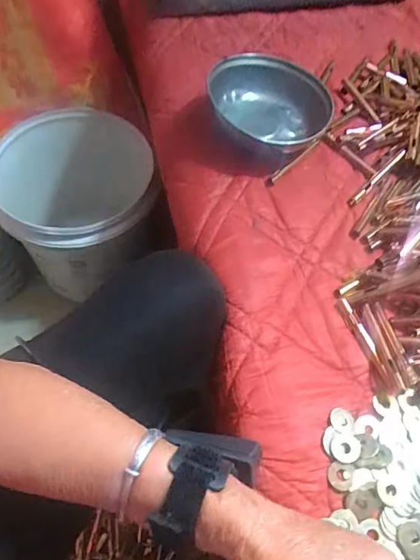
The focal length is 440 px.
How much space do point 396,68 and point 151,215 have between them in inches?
15.42

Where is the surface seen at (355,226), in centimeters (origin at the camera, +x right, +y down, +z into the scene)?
(15.1, -5.5, 46.1)

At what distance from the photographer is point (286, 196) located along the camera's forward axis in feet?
1.545

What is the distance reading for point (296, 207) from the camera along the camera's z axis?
464mm

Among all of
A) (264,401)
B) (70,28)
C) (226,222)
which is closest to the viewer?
(264,401)

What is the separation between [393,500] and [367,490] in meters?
0.019

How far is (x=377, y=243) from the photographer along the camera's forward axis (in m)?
0.454

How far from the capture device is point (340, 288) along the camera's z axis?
427mm

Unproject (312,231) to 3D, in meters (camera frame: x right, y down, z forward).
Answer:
(0.105, -0.050, 0.457)

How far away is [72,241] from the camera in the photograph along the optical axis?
0.678 metres

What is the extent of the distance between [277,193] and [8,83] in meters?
0.652

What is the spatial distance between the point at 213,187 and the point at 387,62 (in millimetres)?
328

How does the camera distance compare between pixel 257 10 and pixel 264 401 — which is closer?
pixel 264 401

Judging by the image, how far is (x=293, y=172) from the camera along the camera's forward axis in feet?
1.608

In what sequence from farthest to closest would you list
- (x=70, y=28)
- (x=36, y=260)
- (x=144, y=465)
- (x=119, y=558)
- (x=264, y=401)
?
1. (x=36, y=260)
2. (x=70, y=28)
3. (x=119, y=558)
4. (x=264, y=401)
5. (x=144, y=465)

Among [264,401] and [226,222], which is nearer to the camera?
[264,401]

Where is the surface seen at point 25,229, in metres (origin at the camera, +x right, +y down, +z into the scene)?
(-0.287, -0.078, 0.690)

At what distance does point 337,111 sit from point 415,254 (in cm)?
22.4

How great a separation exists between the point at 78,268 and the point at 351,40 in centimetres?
54.3

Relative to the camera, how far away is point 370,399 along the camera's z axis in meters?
0.380

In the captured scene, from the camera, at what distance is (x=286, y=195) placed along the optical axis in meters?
0.472

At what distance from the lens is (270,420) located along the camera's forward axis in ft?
1.182

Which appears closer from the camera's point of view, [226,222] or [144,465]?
[144,465]
